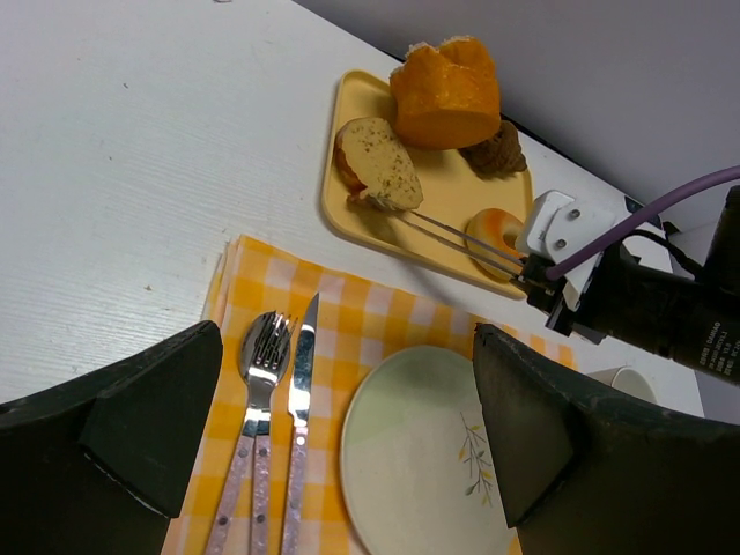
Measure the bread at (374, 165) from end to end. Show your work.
Real span ≈ 10.5 cm
Endpoints: (354, 119), (393, 208)
Apparent span = √((393 - 354)² + (208 - 119)²) = 97 px
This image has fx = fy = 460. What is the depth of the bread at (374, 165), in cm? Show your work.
Distance = focal length · real span / apparent span = 460 · 10.5 / 97 = 49.8 cm
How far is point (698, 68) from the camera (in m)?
0.58
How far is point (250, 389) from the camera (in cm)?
35.8
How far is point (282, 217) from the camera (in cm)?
43.3
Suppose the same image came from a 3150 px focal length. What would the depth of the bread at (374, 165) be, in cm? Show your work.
Distance = focal length · real span / apparent span = 3150 · 10.5 / 97 = 341.0 cm
